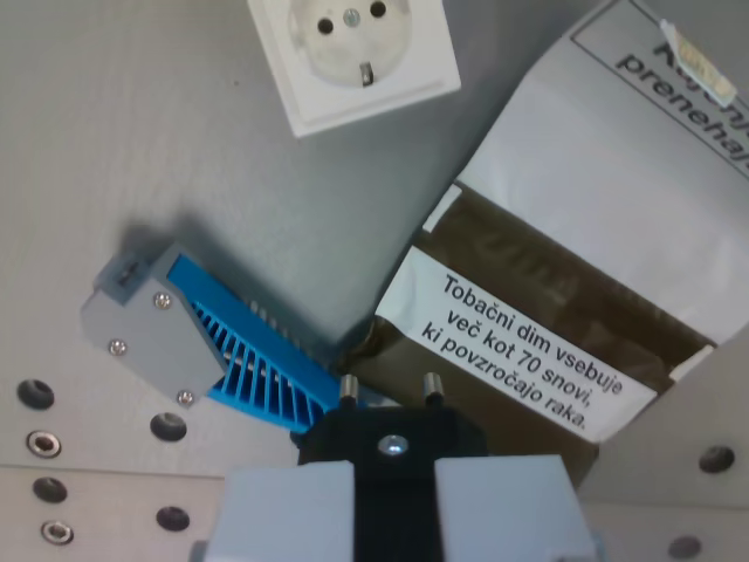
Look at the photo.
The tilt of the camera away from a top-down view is 25°.
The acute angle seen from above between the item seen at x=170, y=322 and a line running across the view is 44°.
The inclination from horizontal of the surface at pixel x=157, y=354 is 1°.
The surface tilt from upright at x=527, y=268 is 88°.
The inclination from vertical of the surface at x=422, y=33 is 86°.
